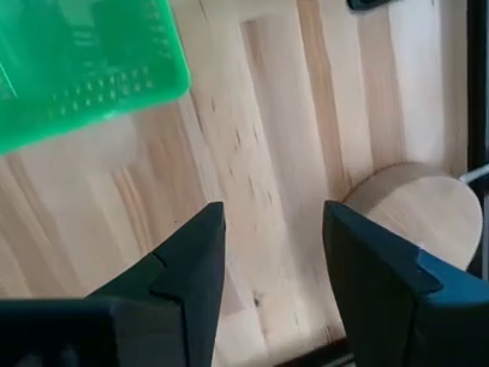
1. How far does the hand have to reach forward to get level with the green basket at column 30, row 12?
15.3cm
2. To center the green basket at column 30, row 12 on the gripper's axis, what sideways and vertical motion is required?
left: 13.8cm, up: 5.2cm
